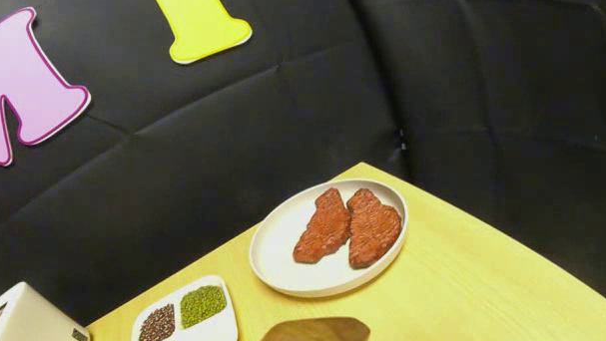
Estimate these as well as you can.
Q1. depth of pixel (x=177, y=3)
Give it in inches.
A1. The depth is 19.5 in.

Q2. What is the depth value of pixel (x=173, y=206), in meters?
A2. 0.553 m from the camera.

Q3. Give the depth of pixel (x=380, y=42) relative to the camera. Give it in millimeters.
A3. 693 mm from the camera.

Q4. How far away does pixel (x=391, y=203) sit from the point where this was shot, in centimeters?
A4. 38.2 cm, roughly.

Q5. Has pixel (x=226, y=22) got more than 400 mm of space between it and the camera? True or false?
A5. true

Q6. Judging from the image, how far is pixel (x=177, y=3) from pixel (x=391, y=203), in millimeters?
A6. Somewhere around 547 mm.

